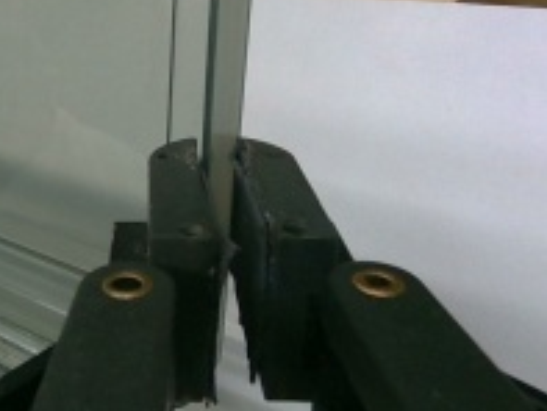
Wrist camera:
The spot at pixel [334, 95] has a depth from the camera of 186 millimetres.
Along the camera's viewing axis, the spot at pixel [342, 404] is 74 millimetres out.
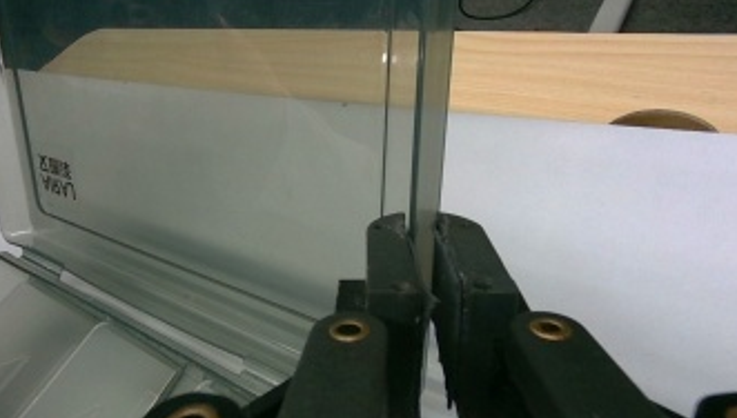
The spot at pixel [486, 194] has a depth from the camera of 190 millimetres.
Along the camera's viewing axis, the spot at pixel [597, 170] is 180 millimetres out.
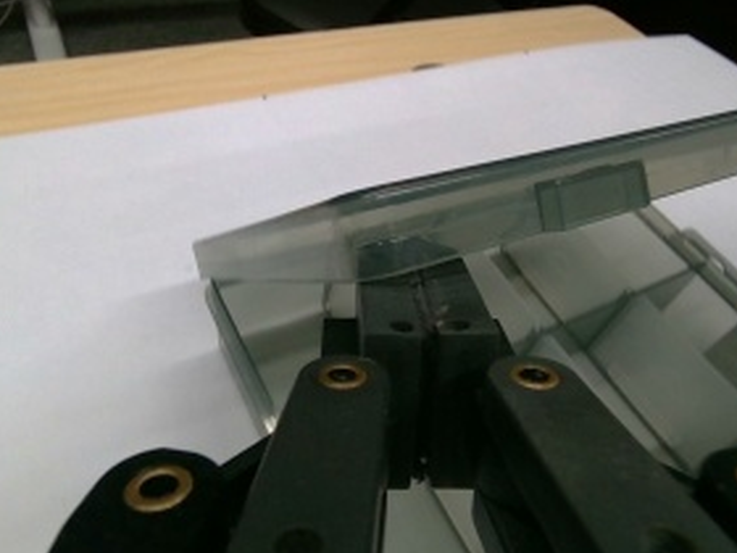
The spot at pixel [346, 6] has a depth from the camera of 902 millimetres.
Along the camera's viewing axis, the translucent lid at [493, 204] is 89 millimetres out.
